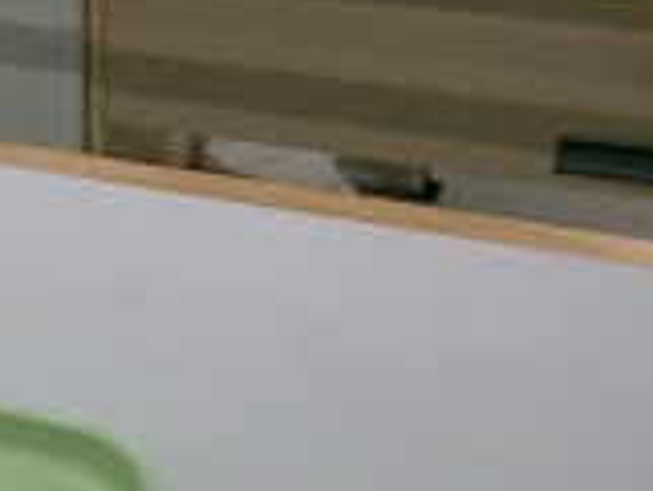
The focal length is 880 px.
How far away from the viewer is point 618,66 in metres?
1.33

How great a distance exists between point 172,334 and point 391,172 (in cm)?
180.9

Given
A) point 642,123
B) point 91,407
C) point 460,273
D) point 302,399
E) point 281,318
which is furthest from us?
point 642,123

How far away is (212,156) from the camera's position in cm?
193.8

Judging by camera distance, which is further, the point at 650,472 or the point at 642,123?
the point at 642,123

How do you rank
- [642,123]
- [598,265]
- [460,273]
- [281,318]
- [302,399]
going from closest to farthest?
[302,399], [281,318], [460,273], [598,265], [642,123]

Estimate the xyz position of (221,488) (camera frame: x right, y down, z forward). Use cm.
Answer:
(-3.0, 7.0, 24.9)

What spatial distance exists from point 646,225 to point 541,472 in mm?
1676

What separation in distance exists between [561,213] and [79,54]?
106.1cm

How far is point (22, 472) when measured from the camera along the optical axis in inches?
9.41

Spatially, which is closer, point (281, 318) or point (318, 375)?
point (318, 375)

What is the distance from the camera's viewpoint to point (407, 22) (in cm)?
135.8

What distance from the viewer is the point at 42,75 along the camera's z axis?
1.46 metres

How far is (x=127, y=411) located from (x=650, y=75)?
120.3 cm

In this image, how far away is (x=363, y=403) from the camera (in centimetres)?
29.8

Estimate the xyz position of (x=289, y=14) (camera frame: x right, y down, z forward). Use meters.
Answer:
(-0.061, -0.357, 1.381)

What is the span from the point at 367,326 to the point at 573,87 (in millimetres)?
1093

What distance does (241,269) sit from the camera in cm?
38.4

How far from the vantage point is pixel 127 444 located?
25.9cm

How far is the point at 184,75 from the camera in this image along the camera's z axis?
1.45m

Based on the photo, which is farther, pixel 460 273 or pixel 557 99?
pixel 557 99

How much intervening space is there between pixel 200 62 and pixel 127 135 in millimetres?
241

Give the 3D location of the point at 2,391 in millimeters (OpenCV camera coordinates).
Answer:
(-106, 48, 276)
